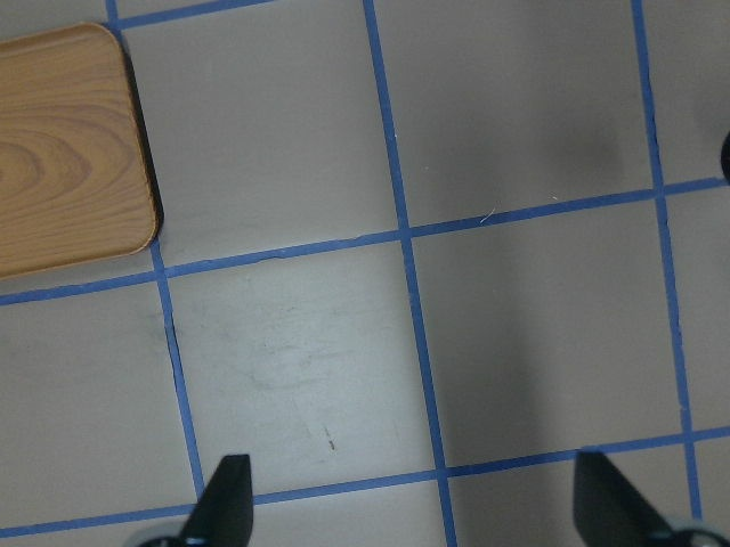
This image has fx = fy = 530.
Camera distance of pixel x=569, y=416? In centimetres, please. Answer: Approx. 51.2 centimetres
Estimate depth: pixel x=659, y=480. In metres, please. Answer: Approx. 0.514 metres
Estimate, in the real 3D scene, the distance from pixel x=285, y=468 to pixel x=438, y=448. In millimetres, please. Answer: Approx. 153 millimetres
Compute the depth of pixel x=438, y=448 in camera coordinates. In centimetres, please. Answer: Approx. 51.9 centimetres
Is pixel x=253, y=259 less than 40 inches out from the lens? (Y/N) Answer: Y
